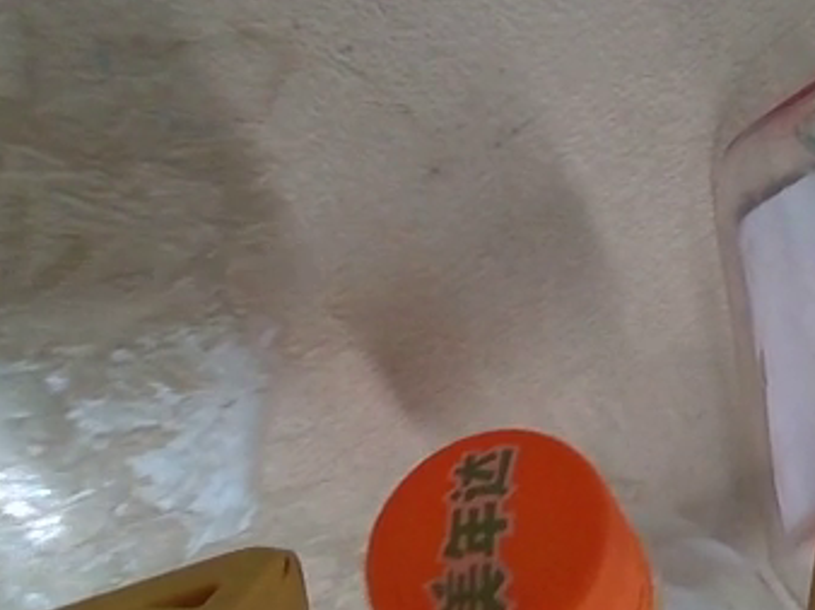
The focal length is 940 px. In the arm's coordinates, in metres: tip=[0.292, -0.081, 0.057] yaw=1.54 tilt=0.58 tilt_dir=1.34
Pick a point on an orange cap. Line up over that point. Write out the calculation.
Orange cap: pixel (507, 567)
Where the gripper would land: (500, 514)
Offset right in the picture ≈ -0.001 m
Offset up in the picture ≈ -0.004 m
Picture right, in the arm's axes = (cos(yaw), sin(yaw)) = (cos(1.54), sin(1.54)) = (0.031, 1.000)
Picture up, in the arm's axes = (-sin(yaw), cos(yaw)) = (-1.000, 0.031)
Move = offset right · picture right + offset up · picture up = -0.001 · (0.031, 1.000) + (-0.004) · (-1.000, 0.031) = (0.004, -0.001) m
New position = tip + move = (0.292, -0.081) + (0.004, -0.001) = (0.296, -0.082) m
Length of the move = √(0.004² + (-0.001)²) = 0.004 m
Lined up already (within 0.02 m)? 0.004 < 0.02, so yes
